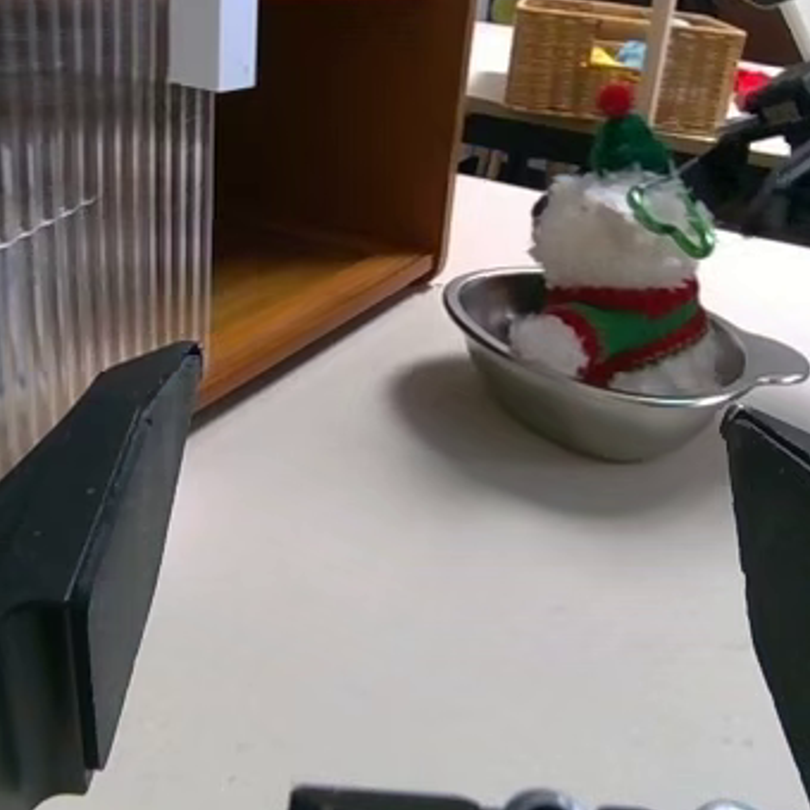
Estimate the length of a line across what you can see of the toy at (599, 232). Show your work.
Physical size ≈ 6.8 cm
Opposite edges: (537, 219), (705, 256)
Apparent size = sqrt((705 - 537)^2 + (256 - 219)^2) = 172 px
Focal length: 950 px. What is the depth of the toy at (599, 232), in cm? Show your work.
Distance from the camera = focal length * physical size / apparent size = 950 * 6.8 / 172 = 37.6 cm
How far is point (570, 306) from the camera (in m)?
0.39
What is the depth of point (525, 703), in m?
0.26
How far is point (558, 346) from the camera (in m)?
0.38
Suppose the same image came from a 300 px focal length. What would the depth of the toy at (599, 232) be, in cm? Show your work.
Distance from the camera = focal length * physical size / apparent size = 300 * 6.8 / 172 = 11.9 cm
